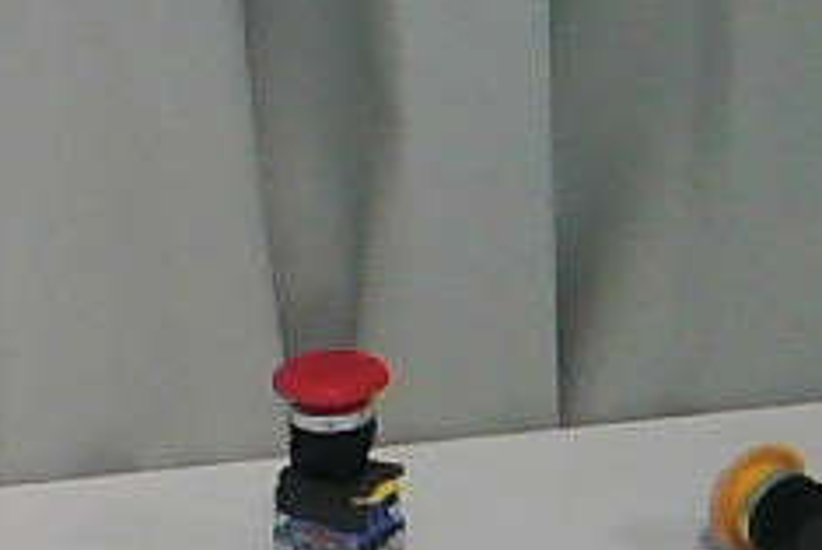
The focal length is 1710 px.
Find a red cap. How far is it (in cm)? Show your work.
Location: (327, 380)
Edges: (274, 383), (386, 383)
Span in pixels = 386 - 274 = 112 px
Real span ≈ 3.7 cm
Distance from the camera = focal length · real span / span in pixels = 1710 · 3.7 / 112 = 56.5 cm
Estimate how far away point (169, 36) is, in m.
0.608
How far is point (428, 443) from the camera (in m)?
0.680
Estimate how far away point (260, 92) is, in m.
0.637
